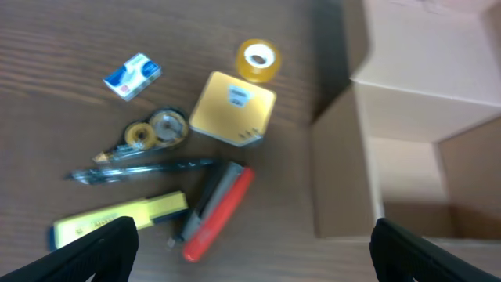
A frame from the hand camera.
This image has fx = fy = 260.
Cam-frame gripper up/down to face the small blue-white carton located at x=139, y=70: up
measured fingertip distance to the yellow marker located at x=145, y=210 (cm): 17.1
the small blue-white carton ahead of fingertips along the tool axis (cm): 21.5
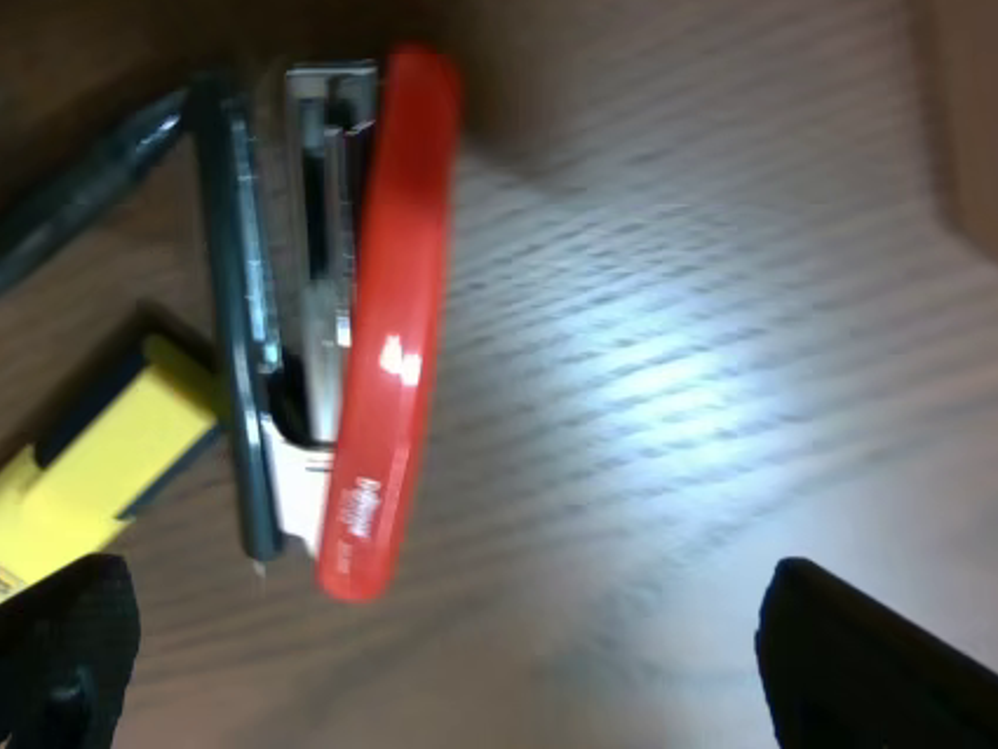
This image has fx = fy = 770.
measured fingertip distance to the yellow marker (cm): 8.4
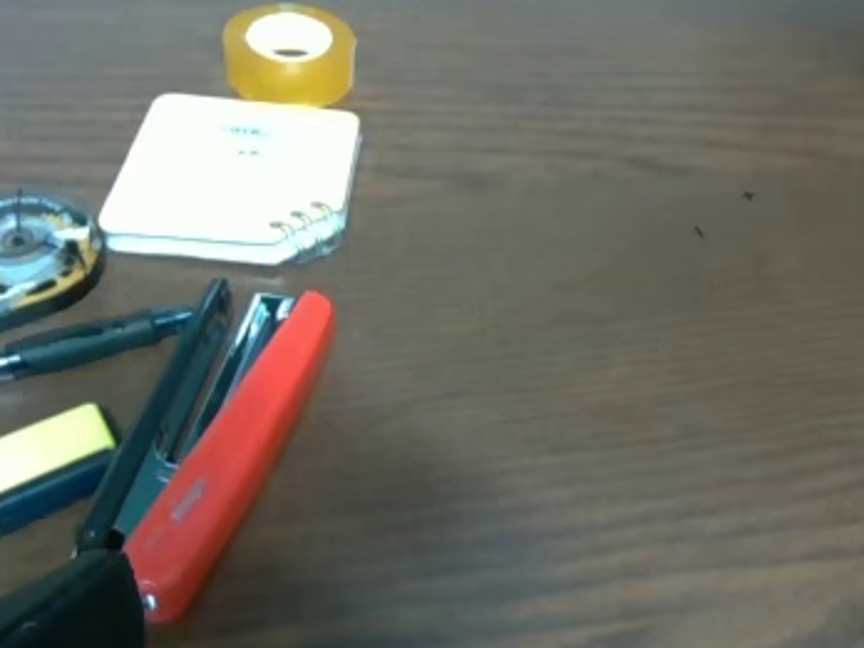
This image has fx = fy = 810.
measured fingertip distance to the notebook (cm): 22.9
